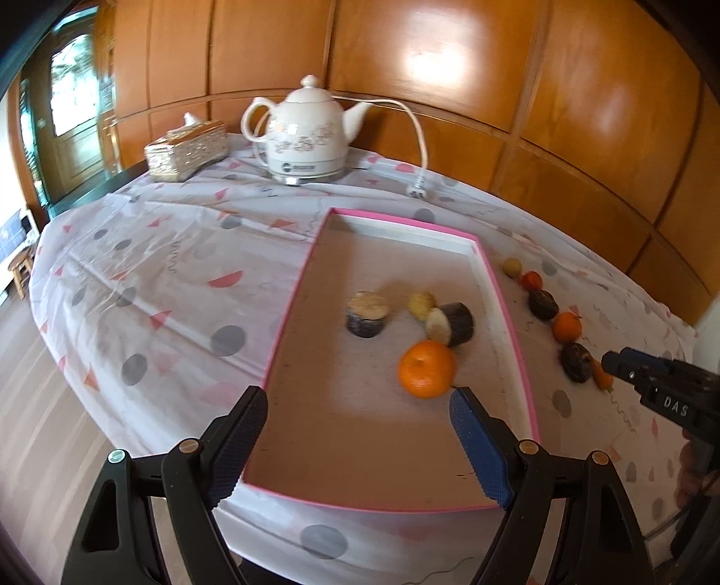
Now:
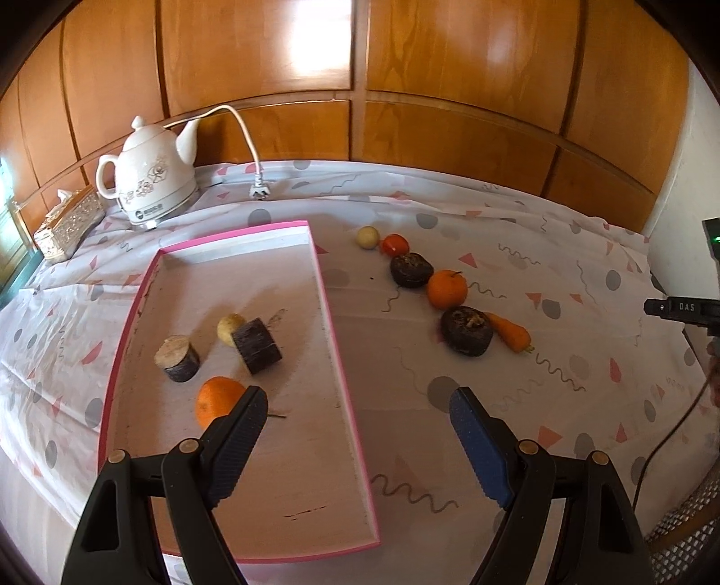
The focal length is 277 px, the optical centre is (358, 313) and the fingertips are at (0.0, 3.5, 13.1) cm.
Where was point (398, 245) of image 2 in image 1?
[536, 282]
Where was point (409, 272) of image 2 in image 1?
[544, 306]
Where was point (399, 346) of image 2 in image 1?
[536, 359]
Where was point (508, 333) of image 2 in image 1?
[600, 373]
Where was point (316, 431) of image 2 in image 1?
[489, 407]
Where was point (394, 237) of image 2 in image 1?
[534, 274]
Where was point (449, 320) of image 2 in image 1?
[569, 350]
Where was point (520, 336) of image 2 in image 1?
[607, 377]
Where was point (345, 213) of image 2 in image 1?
[493, 239]
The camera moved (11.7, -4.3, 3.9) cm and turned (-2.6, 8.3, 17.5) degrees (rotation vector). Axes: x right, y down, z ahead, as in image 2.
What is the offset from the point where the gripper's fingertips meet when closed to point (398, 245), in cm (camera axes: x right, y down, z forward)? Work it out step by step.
Same point in image 1: (536, 282)
Lens distortion: too large to triangulate
Estimated depth ~ 28.9 cm
Right of the camera ~ 4.4 cm
Down from the camera ~ -7.2 cm
From the fingertips = (right, down, depth) - fingertips = (4.4, -7.2, 28.9) - (0.0, 3.5, 13.1) = (4.4, -10.7, 15.8) cm
Would the fingertips close on that exact spot? no
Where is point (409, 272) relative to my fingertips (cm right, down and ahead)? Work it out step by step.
Same point in image 1: (544, 306)
Lens distortion: too large to triangulate
Estimated depth ~ 26.2 cm
Right of the camera = (x - centre x) * depth / focal length = (409 - 358) * 26.2 / 277 = 4.8 cm
Down from the camera = (y - centre y) * depth / focal length = (272 - 313) * 26.2 / 277 = -3.9 cm
From the fingertips = (right, down, depth) - fingertips = (4.8, -3.9, 26.2) - (0.0, 3.5, 13.1) = (4.8, -7.4, 13.1) cm
Would the fingertips close on that exact spot? no
